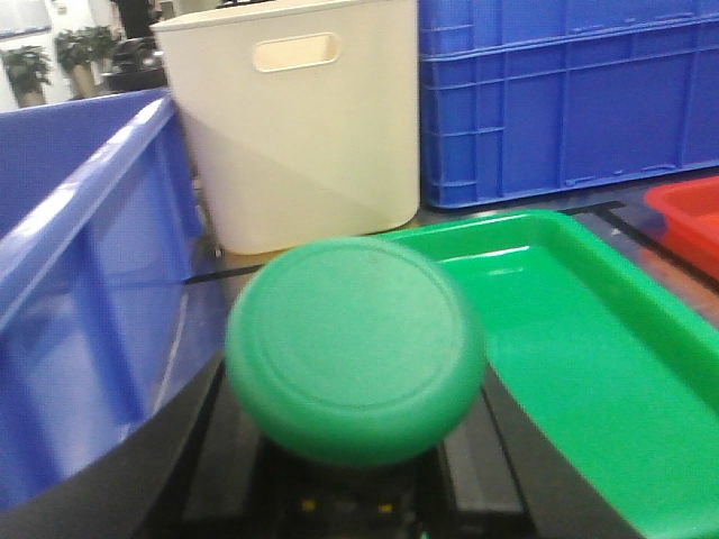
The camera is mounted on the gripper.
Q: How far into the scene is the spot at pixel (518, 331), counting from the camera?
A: Approx. 40.0 cm.
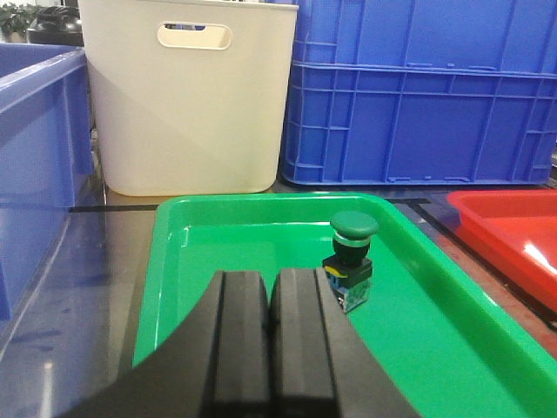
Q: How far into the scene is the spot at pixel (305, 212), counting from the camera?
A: Approx. 48.9 cm.
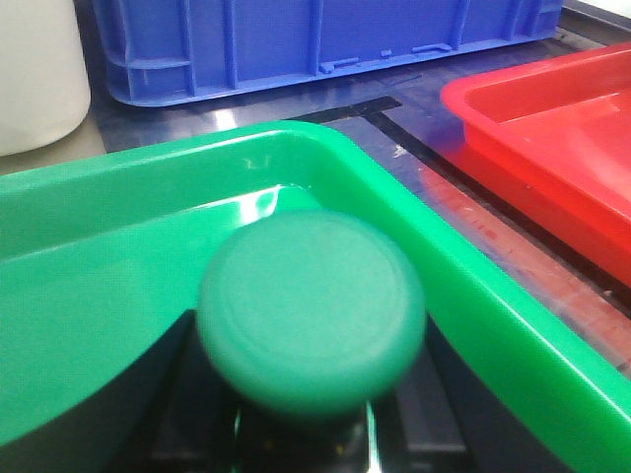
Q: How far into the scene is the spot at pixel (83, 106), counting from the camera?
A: Approx. 29.8 cm.
